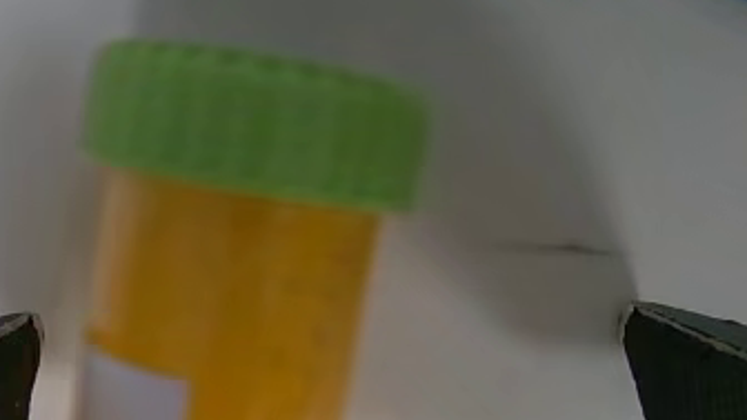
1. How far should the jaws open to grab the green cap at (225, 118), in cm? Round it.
About 1 centimetre.
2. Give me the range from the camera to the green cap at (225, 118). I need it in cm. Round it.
Depth: 8 centimetres.
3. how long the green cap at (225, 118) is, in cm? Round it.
3 centimetres, roughly.
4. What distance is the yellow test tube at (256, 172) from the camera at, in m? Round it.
It's about 0.07 metres away.
